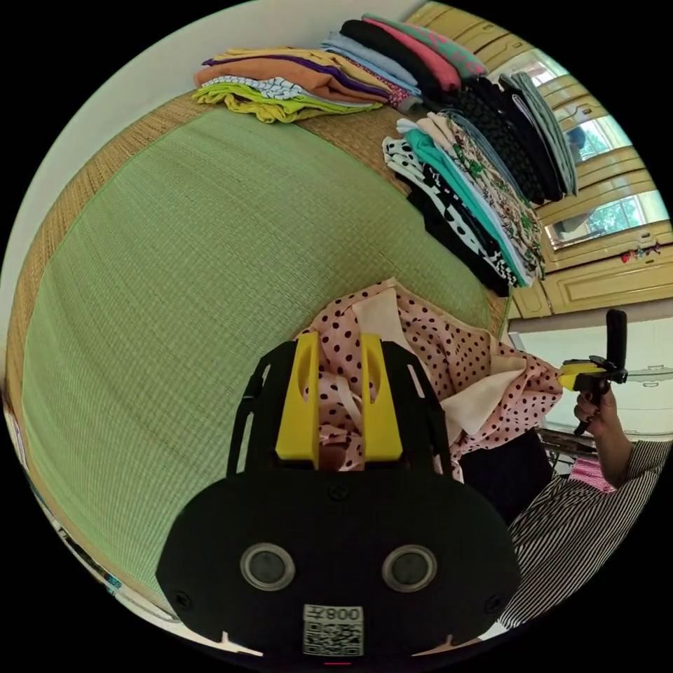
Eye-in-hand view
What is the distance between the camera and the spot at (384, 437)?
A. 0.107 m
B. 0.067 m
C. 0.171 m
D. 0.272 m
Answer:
B
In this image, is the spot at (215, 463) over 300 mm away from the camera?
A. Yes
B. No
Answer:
B
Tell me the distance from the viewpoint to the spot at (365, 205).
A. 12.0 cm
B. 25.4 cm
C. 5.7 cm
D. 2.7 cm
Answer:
B
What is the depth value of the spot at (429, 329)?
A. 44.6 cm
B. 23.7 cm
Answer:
B
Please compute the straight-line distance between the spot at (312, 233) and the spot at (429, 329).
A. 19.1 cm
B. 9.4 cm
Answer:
A
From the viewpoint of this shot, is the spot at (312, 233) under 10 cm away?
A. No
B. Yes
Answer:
A
